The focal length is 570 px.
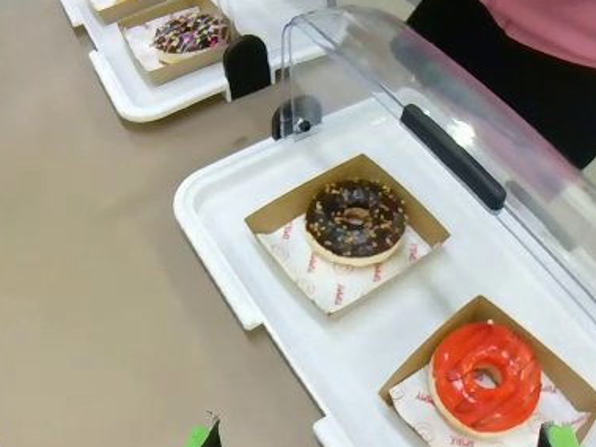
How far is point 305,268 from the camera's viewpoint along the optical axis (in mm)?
515

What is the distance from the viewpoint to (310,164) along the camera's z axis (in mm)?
590

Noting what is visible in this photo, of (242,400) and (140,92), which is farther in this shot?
(140,92)

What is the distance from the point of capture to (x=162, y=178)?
1.980ft

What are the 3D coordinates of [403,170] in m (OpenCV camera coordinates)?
(0.109, -0.056, 0.586)

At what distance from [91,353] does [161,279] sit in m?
0.096

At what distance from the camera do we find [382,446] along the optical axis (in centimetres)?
41.6

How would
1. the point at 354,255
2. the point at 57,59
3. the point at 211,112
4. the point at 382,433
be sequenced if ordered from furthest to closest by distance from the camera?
the point at 57,59 → the point at 211,112 → the point at 354,255 → the point at 382,433

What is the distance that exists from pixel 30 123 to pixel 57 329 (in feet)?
1.014

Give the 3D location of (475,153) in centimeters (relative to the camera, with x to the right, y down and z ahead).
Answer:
(10.8, -4.4, 33.6)

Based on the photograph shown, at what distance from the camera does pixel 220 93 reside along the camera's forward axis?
0.680m

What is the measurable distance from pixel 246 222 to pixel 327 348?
139 mm

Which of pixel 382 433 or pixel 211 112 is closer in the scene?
pixel 382 433

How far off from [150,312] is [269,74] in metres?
0.325

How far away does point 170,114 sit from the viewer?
633mm

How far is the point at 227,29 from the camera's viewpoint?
2.276 ft

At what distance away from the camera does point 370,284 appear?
503 millimetres

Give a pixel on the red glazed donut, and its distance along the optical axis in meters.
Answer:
(486,378), 0.432 meters

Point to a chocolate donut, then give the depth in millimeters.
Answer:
(356, 221), 523 millimeters
